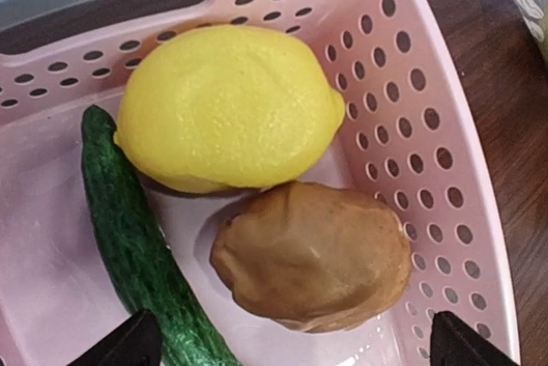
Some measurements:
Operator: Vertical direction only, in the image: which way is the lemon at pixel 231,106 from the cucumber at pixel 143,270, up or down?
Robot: Up
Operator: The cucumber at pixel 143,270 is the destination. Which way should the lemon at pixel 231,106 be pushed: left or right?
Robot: Left
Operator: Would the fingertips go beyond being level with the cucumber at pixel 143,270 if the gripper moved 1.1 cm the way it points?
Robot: No
